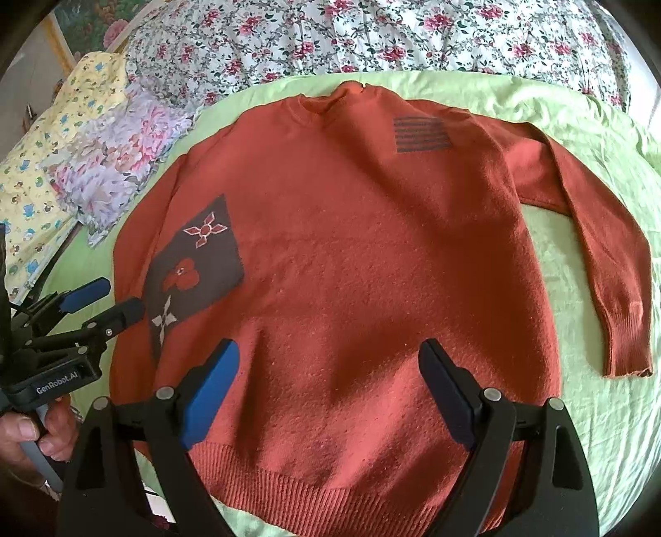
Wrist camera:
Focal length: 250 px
Query: Roughly how far is the point at column 396, row 265 from the point at column 403, row 317 in the actual scene?
(A) 8 cm
(B) 5 cm
Result: B
Query: hey which is further back, the point at column 396, row 265 or the point at column 265, row 432
(A) the point at column 265, row 432
(B) the point at column 396, row 265
Result: B
Query: Work out how far the point at column 298, row 229 is from the camera's viewpoint.
(A) 6 cm
(B) 25 cm
(C) 53 cm
(D) 12 cm
Result: B
Query: i need the depth for the point at column 403, row 317
(A) 19 cm
(B) 10 cm
Result: A
